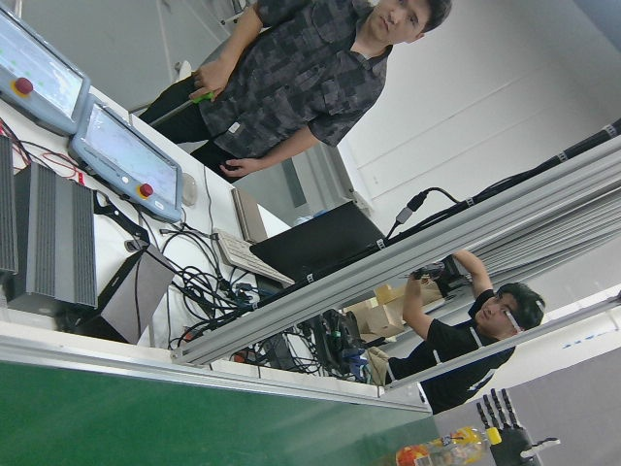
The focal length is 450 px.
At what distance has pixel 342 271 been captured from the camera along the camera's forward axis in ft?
2.26

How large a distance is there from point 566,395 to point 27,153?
5.501 ft

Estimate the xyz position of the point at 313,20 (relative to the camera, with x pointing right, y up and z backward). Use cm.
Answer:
(0.6, 65.9, -139.3)

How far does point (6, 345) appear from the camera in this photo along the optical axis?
1.100ft

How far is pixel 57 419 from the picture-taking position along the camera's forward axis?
34.2 centimetres

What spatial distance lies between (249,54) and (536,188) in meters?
1.13

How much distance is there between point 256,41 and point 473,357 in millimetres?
1356

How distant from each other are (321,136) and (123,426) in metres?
1.36

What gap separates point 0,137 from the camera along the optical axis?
2.371 ft

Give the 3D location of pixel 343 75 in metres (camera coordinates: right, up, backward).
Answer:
(0.103, 0.518, -1.476)

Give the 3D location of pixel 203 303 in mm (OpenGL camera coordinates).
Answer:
(-252, -164, -1040)

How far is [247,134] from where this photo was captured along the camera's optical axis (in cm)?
160.5

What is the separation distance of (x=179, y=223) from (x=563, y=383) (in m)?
1.35

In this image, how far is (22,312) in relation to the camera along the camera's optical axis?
668 millimetres

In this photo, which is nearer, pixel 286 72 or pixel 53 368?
pixel 53 368

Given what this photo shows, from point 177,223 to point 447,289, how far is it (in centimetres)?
147.7

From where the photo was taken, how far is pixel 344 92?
150.2 centimetres

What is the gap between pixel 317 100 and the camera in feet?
4.96

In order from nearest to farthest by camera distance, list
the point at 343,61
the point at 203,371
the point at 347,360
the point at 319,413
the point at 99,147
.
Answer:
the point at 203,371 < the point at 319,413 < the point at 99,147 < the point at 343,61 < the point at 347,360

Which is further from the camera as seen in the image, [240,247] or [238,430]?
[240,247]

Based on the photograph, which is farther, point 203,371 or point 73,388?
point 203,371

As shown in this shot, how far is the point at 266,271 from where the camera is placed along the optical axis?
4.644ft

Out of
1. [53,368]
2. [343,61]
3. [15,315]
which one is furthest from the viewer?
[343,61]
